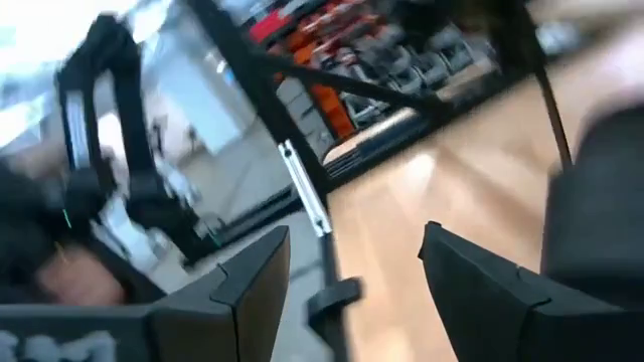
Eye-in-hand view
How far apart, point to point, are the spot at 415,41 and the spot at 380,87 (centimeters)? Leave out the unit.
14.7
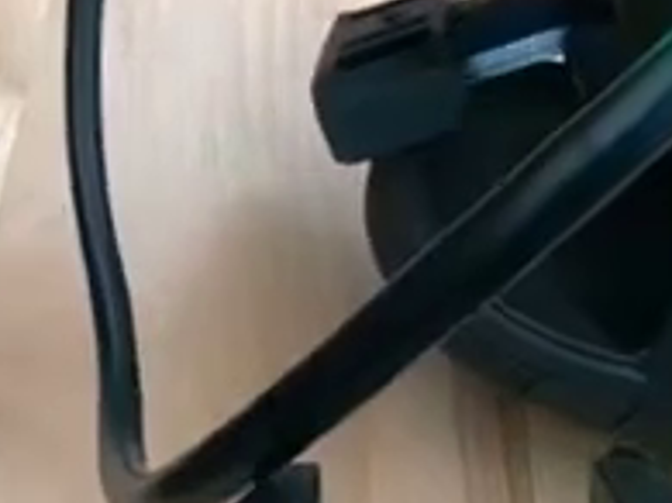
How far apart, point to point, are the spot at 401,204 and the spot at 284,198 (centimeters)? Leave out the unit.
4.7
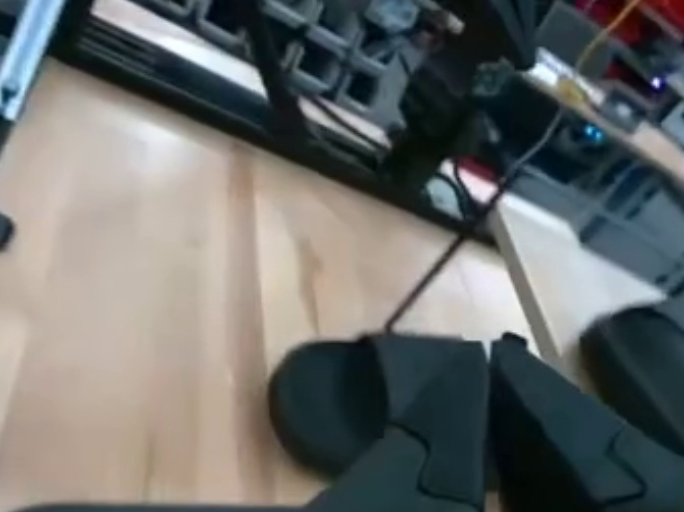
How far apart, point to point, are the spot at 82,347 and the spot at 101,7 (centimeters)? Leave out the unit.
37.5
